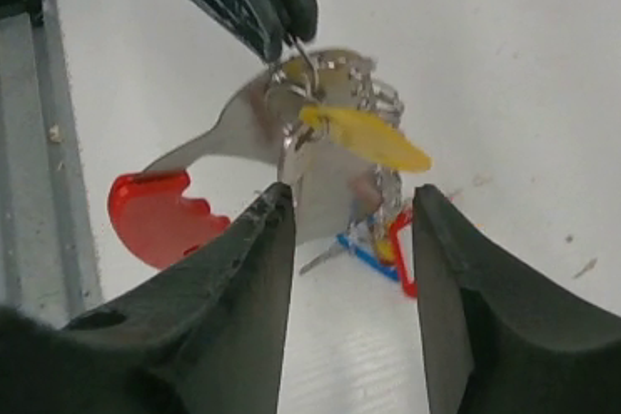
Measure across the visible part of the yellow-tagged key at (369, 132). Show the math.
Actual span ≈ 1.2 cm
Endpoints: (355, 155), (378, 118)
Span in pixels = √((378 - 355)² + (155 - 118)²) = 44 px
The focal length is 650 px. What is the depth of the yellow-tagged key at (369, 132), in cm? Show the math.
Distance = focal length · actual span / span in pixels = 650 · 1.2 / 44 = 17.7 cm
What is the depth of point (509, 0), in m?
0.397
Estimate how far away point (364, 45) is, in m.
0.386
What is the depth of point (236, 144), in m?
0.176
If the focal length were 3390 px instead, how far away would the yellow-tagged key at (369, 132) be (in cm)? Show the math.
Distance = focal length · actual span / span in pixels = 3390 · 1.2 / 44 = 92.5 cm
